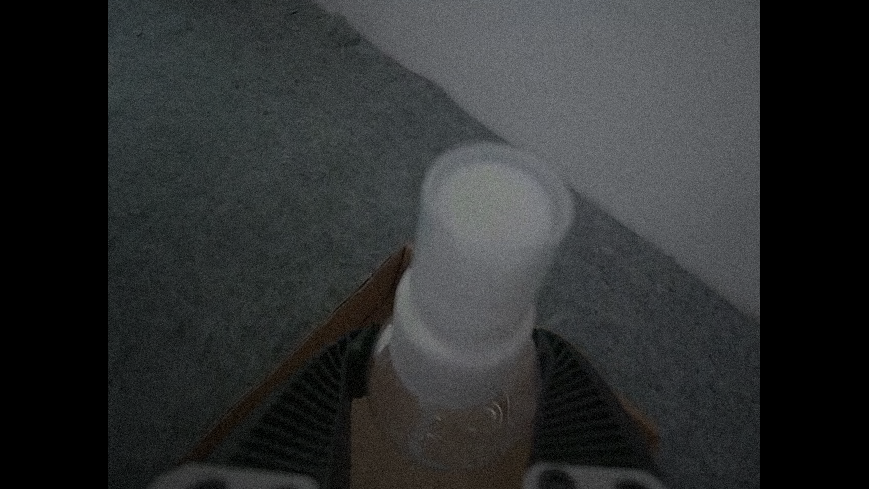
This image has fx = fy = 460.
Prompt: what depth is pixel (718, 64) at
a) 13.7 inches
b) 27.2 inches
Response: a

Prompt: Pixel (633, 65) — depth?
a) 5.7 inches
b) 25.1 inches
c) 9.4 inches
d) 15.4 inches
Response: d

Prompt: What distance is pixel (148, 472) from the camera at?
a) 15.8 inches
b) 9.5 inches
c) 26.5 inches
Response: b

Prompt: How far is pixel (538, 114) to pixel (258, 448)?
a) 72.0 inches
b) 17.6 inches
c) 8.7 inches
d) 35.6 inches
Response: b

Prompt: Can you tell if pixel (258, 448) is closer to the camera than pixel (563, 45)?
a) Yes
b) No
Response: a

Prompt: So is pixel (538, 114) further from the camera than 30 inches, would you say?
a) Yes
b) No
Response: b

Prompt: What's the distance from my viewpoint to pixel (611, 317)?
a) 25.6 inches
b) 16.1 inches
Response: b

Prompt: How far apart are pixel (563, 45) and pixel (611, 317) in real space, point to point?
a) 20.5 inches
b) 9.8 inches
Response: b

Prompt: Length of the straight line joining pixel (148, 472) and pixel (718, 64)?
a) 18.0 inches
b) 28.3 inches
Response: a

